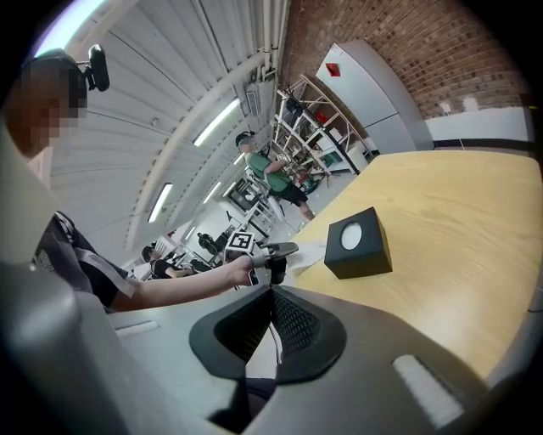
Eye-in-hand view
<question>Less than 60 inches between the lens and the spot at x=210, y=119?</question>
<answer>no</answer>
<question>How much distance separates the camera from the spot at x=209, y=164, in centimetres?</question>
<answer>361 centimetres</answer>
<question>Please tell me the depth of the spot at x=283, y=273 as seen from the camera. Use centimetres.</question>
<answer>34 centimetres</answer>
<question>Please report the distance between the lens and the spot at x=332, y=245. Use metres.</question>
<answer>0.24 metres</answer>
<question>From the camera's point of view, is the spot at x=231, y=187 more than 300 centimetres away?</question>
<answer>yes</answer>
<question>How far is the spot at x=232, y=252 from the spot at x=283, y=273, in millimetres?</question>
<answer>151 millimetres</answer>
